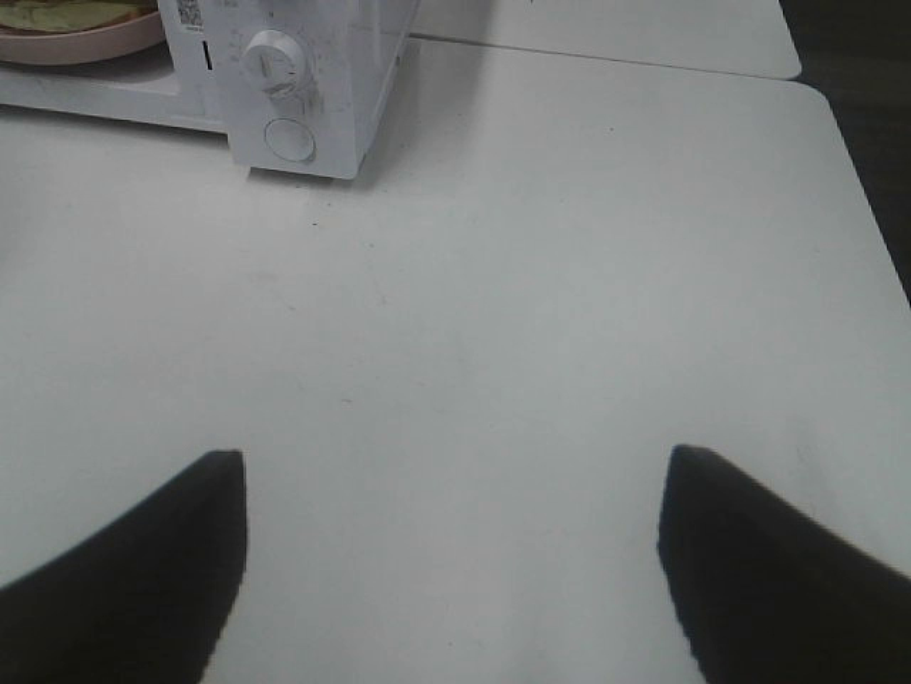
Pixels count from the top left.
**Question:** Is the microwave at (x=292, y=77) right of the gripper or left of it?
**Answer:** Left.

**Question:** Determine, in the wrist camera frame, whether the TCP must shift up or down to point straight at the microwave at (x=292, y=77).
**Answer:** Up.

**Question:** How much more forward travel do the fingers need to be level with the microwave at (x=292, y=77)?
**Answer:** 14.8 inches.

